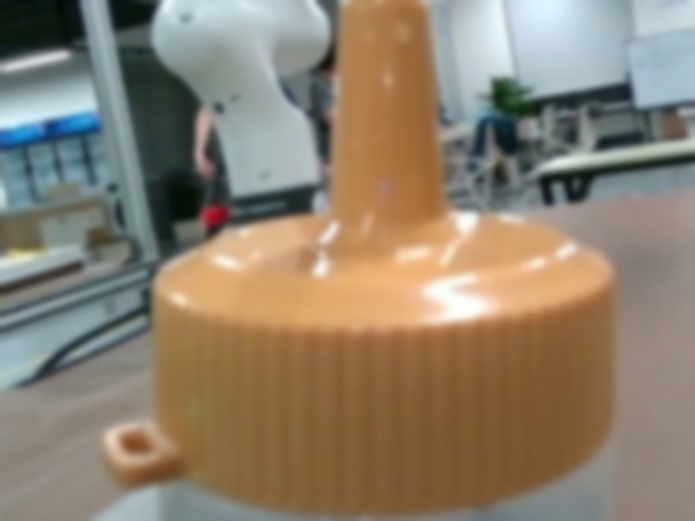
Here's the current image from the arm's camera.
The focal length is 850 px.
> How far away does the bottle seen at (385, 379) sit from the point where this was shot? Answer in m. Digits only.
0.085
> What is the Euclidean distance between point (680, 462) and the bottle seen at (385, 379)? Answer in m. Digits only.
0.409
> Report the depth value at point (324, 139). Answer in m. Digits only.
1.105
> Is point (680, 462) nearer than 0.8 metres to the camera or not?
Yes
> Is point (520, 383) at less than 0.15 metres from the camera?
Yes
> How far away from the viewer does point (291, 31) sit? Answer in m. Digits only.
1.048
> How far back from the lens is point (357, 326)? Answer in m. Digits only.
0.084
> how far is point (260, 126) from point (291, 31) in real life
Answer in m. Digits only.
0.125
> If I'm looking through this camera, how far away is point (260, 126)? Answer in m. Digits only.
1.035
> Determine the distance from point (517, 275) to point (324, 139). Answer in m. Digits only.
1.025
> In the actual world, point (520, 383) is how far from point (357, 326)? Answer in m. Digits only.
0.018
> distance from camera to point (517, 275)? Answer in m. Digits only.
0.094
